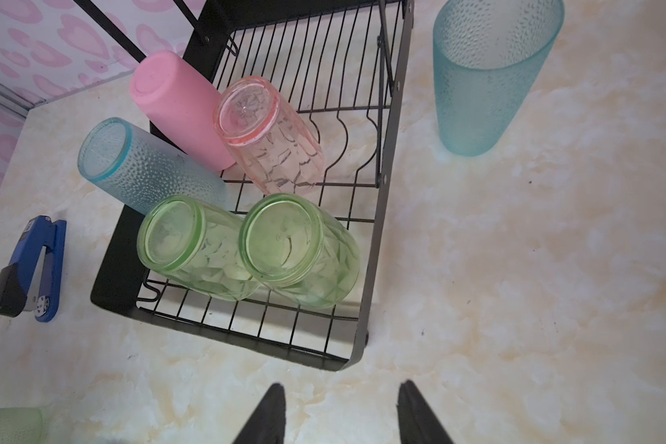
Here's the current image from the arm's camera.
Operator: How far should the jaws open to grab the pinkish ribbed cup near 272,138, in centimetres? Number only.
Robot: 7.0
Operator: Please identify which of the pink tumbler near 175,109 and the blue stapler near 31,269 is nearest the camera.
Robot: pink tumbler
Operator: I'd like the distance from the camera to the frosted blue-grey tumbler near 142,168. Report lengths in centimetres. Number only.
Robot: 23.6
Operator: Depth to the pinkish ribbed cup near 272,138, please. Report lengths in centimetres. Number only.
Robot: 23.1
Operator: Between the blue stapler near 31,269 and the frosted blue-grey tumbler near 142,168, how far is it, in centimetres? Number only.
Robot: 32.4
